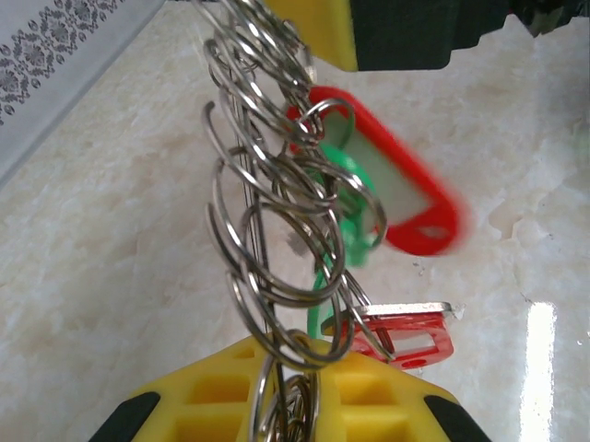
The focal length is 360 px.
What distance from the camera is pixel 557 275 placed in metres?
0.32

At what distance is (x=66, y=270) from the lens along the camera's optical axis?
41.6cm

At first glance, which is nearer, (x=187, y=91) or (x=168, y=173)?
(x=168, y=173)

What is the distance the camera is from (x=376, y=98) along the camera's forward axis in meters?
0.47

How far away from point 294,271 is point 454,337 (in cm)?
15.6

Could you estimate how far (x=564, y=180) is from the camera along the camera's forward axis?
0.37 metres

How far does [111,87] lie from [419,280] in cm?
56.1

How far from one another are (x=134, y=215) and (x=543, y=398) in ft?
1.46

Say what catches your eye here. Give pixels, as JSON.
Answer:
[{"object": "keyring", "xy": [277, 184]}]

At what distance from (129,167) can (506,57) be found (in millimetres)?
523

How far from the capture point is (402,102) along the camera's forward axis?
0.46m

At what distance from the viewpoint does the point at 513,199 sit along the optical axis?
14.43 inches

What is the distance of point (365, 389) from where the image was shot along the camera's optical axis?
0.234 feet

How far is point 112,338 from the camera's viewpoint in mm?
363

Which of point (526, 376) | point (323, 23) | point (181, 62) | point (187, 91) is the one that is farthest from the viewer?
point (181, 62)

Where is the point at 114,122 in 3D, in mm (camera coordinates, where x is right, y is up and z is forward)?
(-262, 154, 542)

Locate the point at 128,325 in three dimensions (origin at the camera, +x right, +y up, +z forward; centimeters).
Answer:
(-16.3, -10.3, 36.7)

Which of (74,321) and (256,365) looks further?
(74,321)
